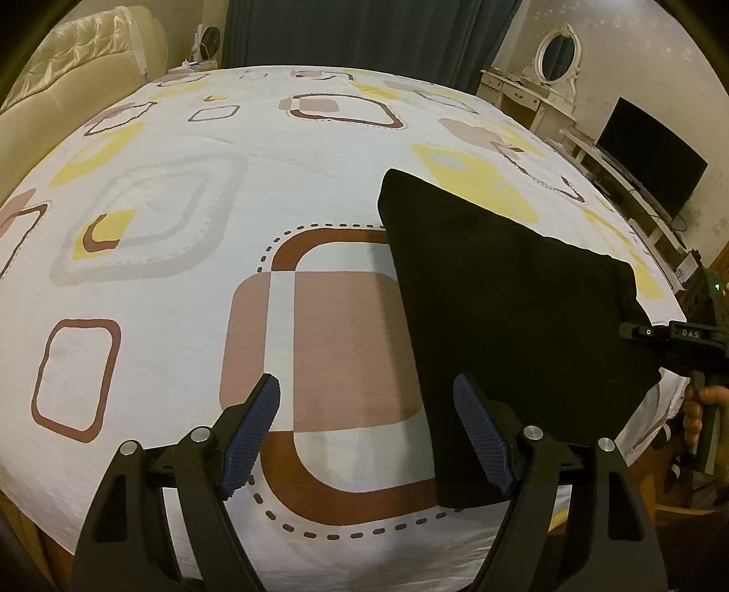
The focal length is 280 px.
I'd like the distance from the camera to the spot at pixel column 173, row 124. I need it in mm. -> Somewhere near 374 millimetres.
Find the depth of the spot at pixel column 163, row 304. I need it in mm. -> Looks like 167 millimetres.
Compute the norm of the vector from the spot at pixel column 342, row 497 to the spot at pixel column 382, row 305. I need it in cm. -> roughly 13.2 centimetres
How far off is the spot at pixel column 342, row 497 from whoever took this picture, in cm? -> I'd say 12.3 centimetres.
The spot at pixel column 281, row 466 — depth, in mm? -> It's about 127 millimetres away.
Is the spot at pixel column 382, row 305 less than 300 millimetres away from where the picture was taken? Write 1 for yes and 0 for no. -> 1
